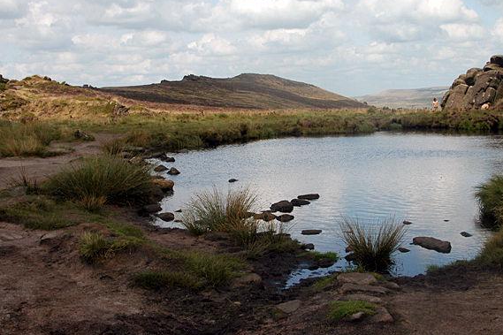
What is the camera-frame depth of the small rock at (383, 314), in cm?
719.9
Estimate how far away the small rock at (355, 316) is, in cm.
720.7
